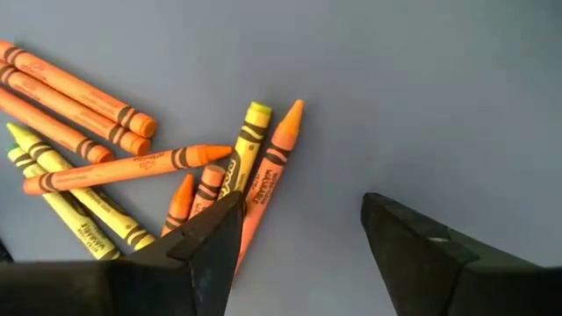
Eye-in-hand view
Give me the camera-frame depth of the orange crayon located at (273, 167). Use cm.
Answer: 10.4
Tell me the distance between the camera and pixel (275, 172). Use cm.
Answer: 10.5
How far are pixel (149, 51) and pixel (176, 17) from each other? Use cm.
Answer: 1.8
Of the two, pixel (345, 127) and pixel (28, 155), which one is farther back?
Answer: pixel (28, 155)
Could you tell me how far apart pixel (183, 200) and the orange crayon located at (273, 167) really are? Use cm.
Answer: 4.2
